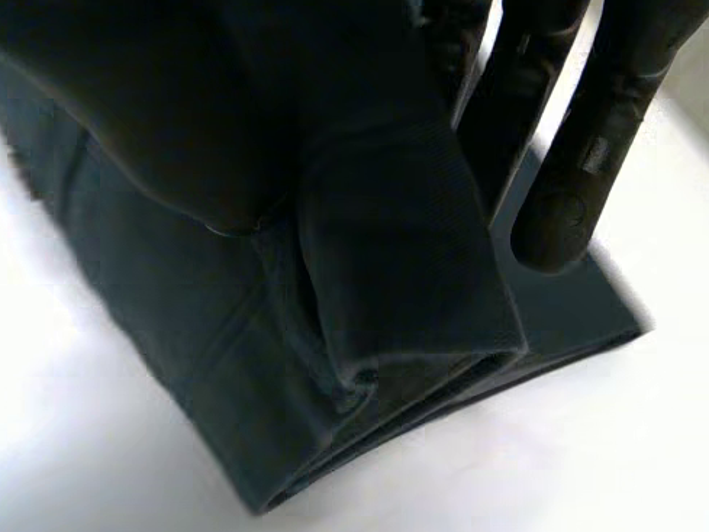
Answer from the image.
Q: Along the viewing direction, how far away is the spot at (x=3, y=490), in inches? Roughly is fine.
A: 7 in
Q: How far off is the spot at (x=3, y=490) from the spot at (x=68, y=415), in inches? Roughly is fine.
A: 1 in
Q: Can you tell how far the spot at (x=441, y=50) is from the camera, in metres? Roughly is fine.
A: 0.13 m
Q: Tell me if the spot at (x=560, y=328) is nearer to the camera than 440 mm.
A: yes
